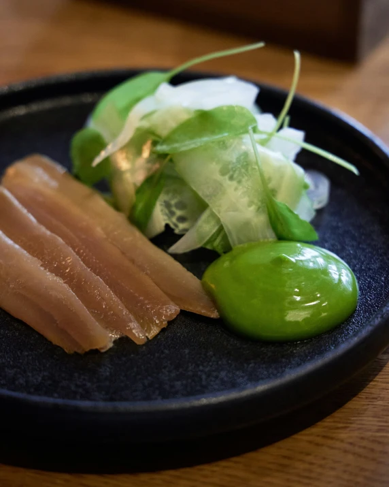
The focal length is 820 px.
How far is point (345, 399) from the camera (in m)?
0.23
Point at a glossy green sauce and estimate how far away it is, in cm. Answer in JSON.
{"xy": [281, 289], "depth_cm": 23.6}
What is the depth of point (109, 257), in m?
0.26
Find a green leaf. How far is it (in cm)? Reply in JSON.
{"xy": [281, 210], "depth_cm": 25.7}
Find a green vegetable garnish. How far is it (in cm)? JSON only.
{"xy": [200, 159], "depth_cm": 26.5}
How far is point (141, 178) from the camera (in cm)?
27.7
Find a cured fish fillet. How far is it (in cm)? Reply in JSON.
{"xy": [130, 240], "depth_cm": 26.7}
